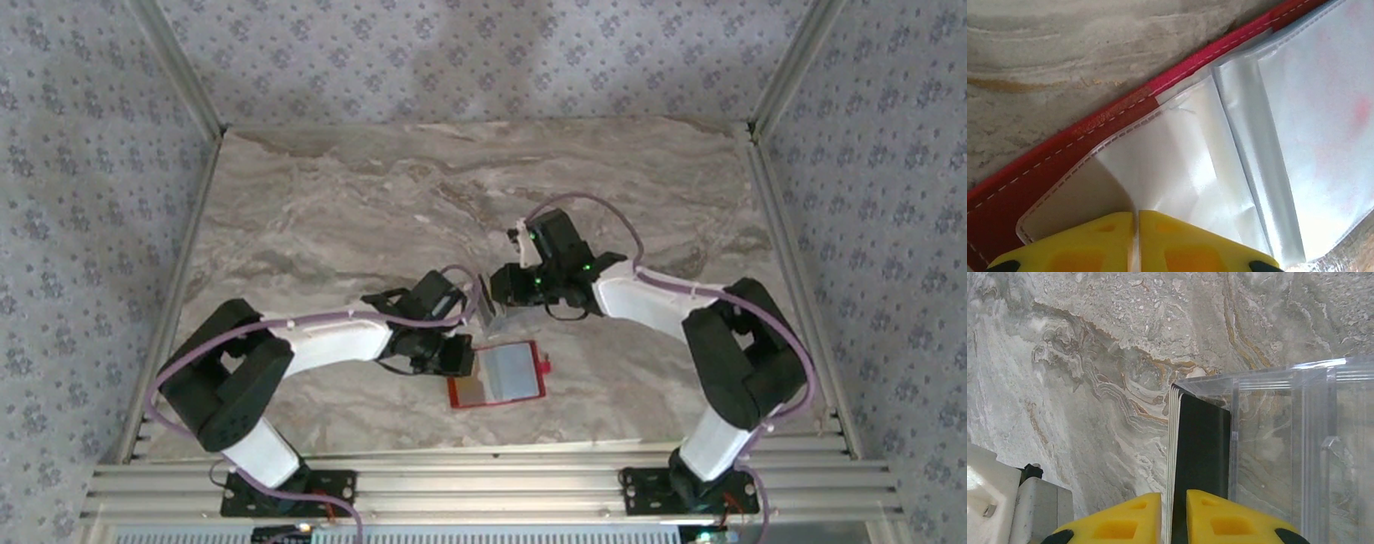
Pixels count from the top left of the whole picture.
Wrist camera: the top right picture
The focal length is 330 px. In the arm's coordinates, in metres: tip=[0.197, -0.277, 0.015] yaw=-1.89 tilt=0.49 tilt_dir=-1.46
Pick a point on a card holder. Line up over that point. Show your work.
Card holder: pixel (1066, 154)
Spot straight below the gripper: (1127, 220)
Error right in the picture ~ -0.017 m
Error up in the picture ~ 0.026 m
Picture right, in the arm's axes = (cos(yaw), sin(yaw)) = (cos(-1.89), sin(-1.89)) = (-0.314, -0.949)
Picture up, in the arm's axes = (-sin(yaw), cos(yaw)) = (0.949, -0.314)
Move = error right * picture right + error up * picture up = -0.017 * (-0.314, -0.949) + 0.026 * (0.949, -0.314) = (0.030, 0.008) m
New position = tip + move = (0.197, -0.277) + (0.030, 0.008) = (0.227, -0.269) m
Length of the move = sqrt(0.030**2 + 0.008**2) = 0.031 m
Lined up already (within 0.02 m)? 0.031 >= 0.02, so no
